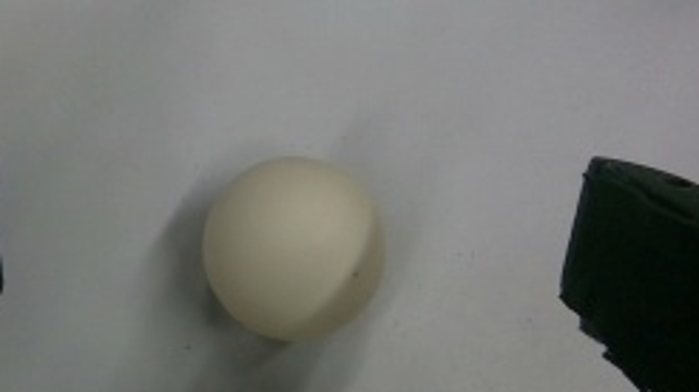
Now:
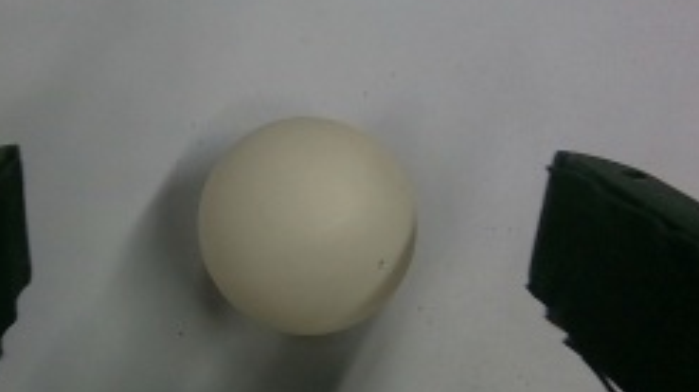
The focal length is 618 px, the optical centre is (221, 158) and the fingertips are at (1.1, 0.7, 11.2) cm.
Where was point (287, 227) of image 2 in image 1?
[275, 245]
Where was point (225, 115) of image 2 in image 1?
[224, 157]
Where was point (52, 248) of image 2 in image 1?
[67, 272]
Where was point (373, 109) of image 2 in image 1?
[350, 150]
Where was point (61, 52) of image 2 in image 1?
[73, 100]
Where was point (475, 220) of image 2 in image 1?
[442, 244]
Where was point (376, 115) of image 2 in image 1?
[352, 155]
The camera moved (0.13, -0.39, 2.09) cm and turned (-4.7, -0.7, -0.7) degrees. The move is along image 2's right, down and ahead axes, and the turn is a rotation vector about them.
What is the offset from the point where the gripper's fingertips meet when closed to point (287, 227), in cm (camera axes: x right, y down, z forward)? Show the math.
Same point in image 1: (275, 245)
Lens distortion: small
With the camera's turn undone = (275, 245) rotated by (4.7, 0.7, 0.7) degrees = (281, 195)
Disparity in y = 195 - 227 = -32 px
Pixels from centre = 195 - 158 = 37 px
Depth = (focal length · move down - pixels from centre · move ahead) / disparity = (618 · (-0.39) - 37 · 2.09) / (-32) = (-241.02 - 77.33) / (-32) = -318.35 / (-32) = 9.9 cm
Right of the camera = (x - centre x) · depth / focal length = (287 - 221) · 9.9 / 618 = 1.1 cm
Down from the camera = (y - centre y) · depth / focal length = (227 - 158) · 9.9 / 618 = 1.1 cm
Offset = (right, down, depth) - fingertips = (1.1, 1.1, 9.9) - (1.1, 0.7, 11.2) = (0.0, 0.4, -1.3) cm
Would closing now pinch that exact spot? yes
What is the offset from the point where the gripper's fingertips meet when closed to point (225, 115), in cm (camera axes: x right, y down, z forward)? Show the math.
Same point in image 1: (224, 157)
Lens distortion: small
With the camera's turn undone = (224, 157) rotated by (4.7, 0.7, 0.7) degrees = (232, 106)
Disparity in y = 106 - 115 = -9 px, too small to triangulate
Depth by eye ≈ 14.1 cm
Right of the camera = (x - centre x) · depth / focal length = (225 - 221) · 14.1 / 618 = 0.1 cm
Down from the camera = (y - centre y) · depth / focal length = (115 - 158) · 14.1 / 618 = -1.0 cm
Offset = (right, down, depth) - fingertips = (0.1, -1.0, 14.1) - (1.1, 0.7, 11.2) = (-1.0, -1.7, 2.9) cm
Would closing now pinch that exact spot? no
